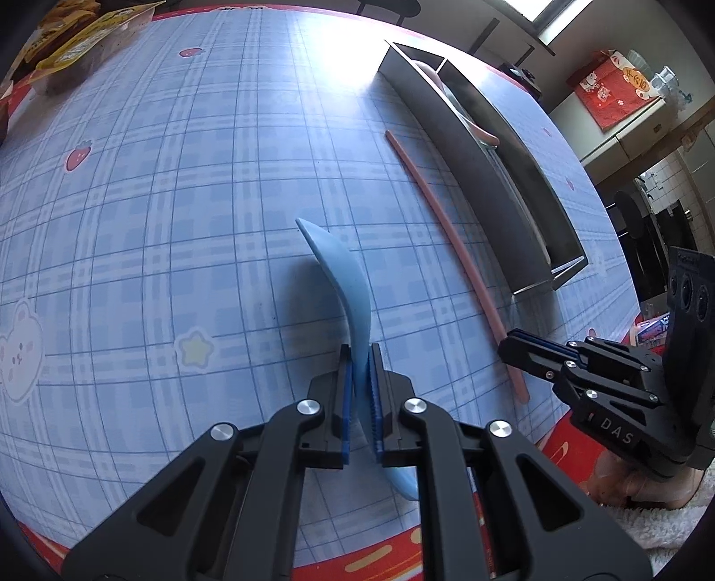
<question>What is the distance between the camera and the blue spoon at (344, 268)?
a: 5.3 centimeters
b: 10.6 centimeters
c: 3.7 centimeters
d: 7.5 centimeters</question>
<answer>b</answer>
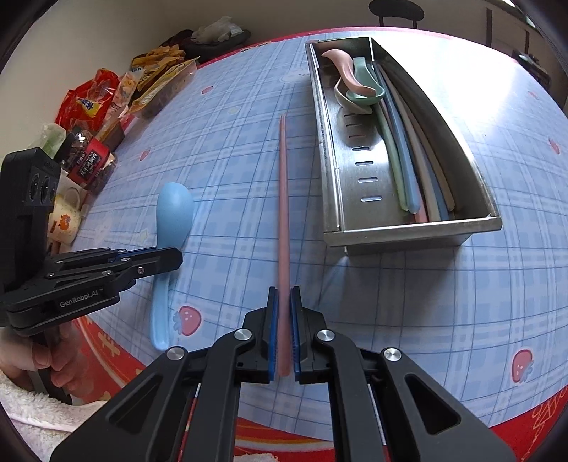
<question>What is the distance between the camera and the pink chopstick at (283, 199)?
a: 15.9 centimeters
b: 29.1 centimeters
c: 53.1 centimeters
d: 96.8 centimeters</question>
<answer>a</answer>
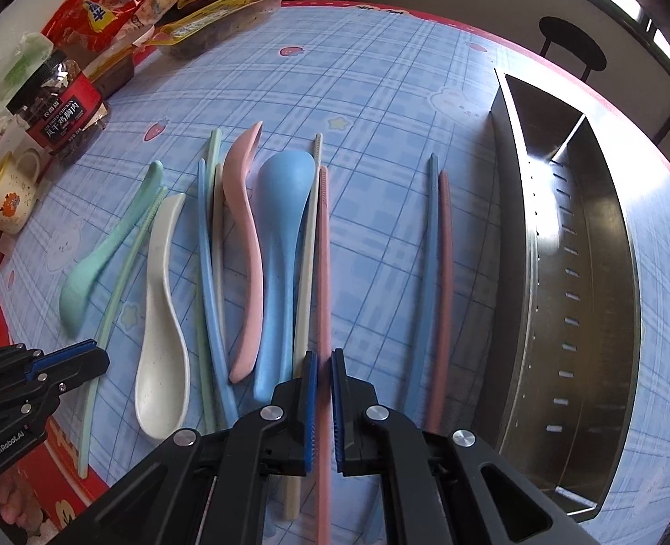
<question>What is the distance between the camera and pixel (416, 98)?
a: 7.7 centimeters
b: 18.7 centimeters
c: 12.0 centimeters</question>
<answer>b</answer>
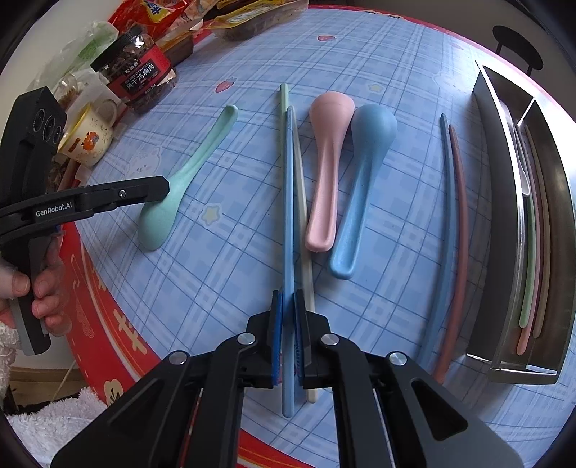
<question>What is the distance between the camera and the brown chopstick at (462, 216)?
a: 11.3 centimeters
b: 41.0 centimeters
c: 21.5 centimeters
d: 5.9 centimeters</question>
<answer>a</answer>
